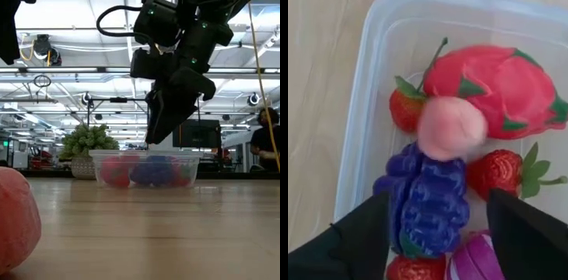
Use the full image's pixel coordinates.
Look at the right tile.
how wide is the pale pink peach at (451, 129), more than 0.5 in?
Yes.
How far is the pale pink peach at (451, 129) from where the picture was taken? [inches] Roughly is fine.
~5 in.
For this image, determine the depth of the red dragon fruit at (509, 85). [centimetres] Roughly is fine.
~14 cm.
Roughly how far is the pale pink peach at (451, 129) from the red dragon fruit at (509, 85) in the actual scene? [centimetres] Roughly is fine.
~4 cm.
